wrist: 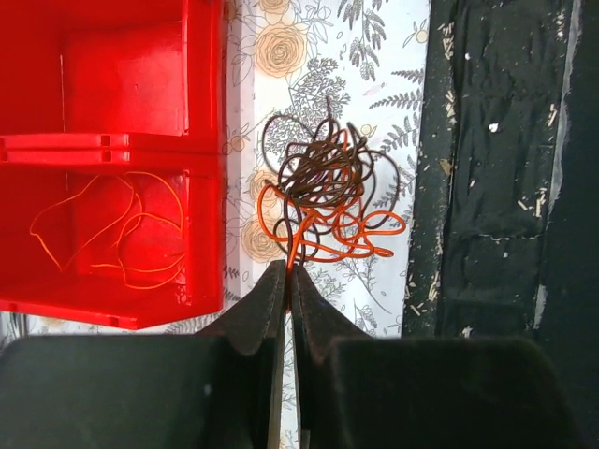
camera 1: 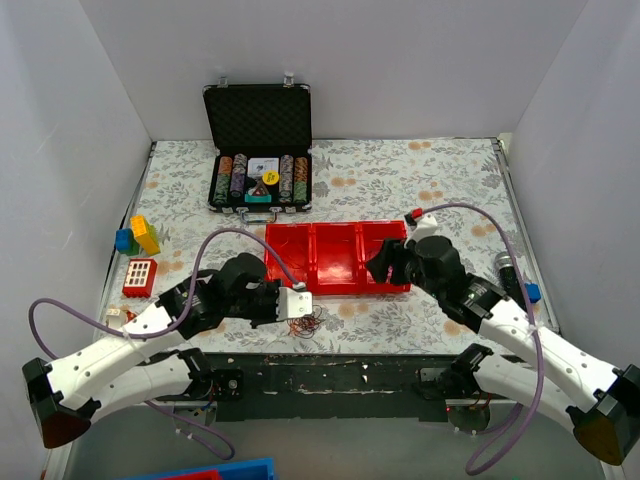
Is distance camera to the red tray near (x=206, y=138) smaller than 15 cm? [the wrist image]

no

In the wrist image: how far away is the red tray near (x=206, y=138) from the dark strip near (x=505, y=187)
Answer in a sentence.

In the real scene, the dark strip near (x=505, y=187) and the red tray near (x=206, y=138) are separated by 21.4 cm, point to point.

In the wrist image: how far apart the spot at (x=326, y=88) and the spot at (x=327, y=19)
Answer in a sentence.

A string stretched from the spot at (x=326, y=88) to the spot at (x=327, y=19) would measure 5.0 cm.

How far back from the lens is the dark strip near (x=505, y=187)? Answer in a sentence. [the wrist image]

In camera coordinates, the dark strip near (x=505, y=187) has a depth of 25.5 cm.

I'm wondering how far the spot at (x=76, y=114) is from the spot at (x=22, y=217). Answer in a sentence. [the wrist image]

As the crow flies, the spot at (x=22, y=217) to the spot at (x=76, y=114) is 10.2 cm.

